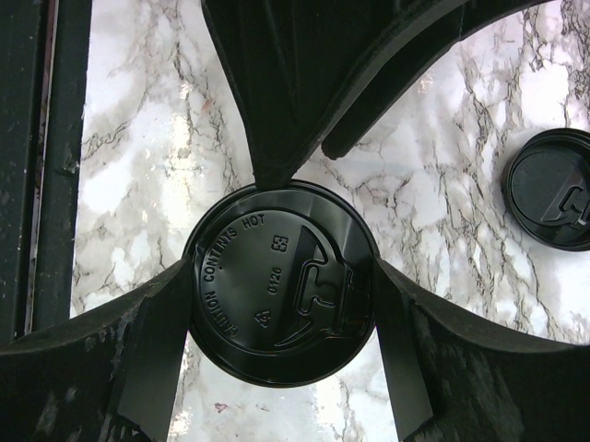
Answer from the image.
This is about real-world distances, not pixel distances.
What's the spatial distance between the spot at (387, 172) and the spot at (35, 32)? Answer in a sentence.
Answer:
distance from the spot at (387, 172) to the spot at (35, 32) is roughly 29 centimetres
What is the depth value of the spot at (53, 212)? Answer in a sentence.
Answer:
The spot at (53, 212) appears at a camera distance of 26 centimetres.
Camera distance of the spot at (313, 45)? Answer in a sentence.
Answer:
Along the camera's viewing axis, the spot at (313, 45) is 11 centimetres out.
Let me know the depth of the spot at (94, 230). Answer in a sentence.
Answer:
The spot at (94, 230) has a depth from the camera of 26 centimetres.
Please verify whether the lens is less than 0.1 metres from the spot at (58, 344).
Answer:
Yes
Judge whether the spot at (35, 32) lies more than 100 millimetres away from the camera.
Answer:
Yes
